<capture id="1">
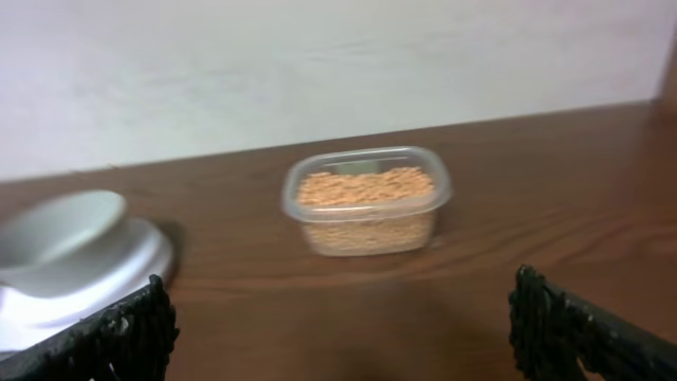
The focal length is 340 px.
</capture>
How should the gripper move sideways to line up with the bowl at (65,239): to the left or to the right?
left
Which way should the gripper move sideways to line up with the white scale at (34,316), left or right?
left
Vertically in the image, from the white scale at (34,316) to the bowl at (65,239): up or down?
up
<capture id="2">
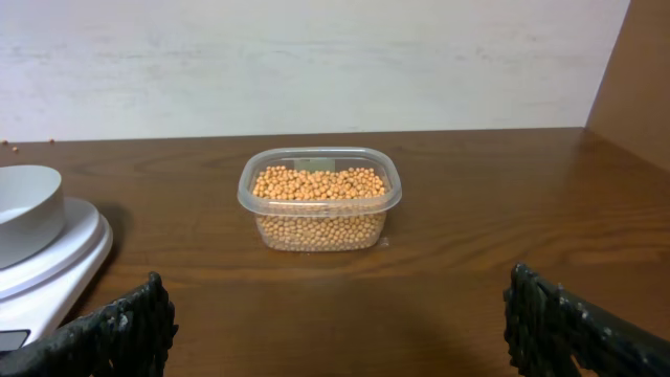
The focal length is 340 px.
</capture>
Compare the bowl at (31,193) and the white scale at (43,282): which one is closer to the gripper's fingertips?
white scale
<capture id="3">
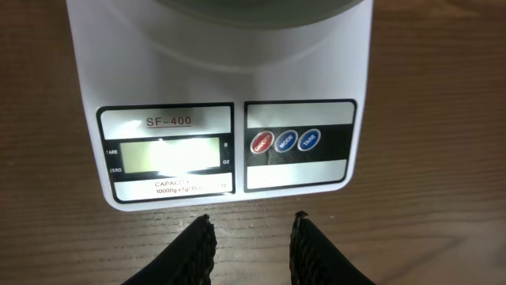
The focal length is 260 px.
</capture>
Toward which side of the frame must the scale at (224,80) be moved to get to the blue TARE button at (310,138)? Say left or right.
right
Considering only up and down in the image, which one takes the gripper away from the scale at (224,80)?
down
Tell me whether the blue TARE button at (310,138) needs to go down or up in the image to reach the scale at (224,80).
up
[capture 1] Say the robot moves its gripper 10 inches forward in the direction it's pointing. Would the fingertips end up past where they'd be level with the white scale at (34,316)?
yes
